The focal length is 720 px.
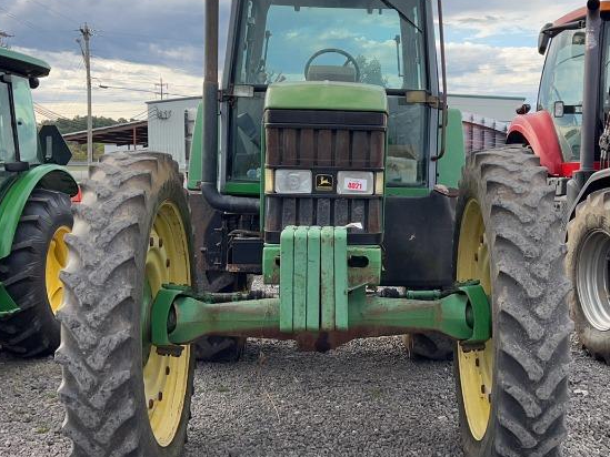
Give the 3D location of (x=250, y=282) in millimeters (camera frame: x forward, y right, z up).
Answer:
(4702, -344, -345)

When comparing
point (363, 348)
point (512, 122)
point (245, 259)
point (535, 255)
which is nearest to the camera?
point (535, 255)

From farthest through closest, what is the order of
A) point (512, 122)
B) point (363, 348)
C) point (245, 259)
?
point (512, 122) → point (363, 348) → point (245, 259)

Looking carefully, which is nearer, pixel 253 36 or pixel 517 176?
pixel 517 176

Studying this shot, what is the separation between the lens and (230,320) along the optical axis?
284 cm

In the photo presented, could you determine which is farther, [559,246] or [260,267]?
[260,267]

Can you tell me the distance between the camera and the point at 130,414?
2588 millimetres

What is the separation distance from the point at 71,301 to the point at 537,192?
1749 millimetres

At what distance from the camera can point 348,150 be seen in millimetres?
3153

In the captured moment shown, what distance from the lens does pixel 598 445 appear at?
331cm

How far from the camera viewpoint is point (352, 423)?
3.63 meters

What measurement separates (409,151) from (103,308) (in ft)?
6.62

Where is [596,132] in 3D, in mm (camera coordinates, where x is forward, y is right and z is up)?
(5548, 2301, 760)

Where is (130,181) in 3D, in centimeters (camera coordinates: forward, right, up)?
(287, -67, 18)

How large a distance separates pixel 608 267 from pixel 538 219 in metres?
2.60

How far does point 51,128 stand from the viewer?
5.90 meters

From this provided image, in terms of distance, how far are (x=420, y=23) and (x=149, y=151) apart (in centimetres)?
170

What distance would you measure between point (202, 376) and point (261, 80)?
1.79 meters

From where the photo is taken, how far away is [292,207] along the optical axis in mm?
3197

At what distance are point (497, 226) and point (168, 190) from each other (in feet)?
4.55

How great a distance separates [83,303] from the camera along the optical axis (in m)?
2.59

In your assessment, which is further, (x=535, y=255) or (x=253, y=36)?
(x=253, y=36)

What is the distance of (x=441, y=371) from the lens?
4.42 m
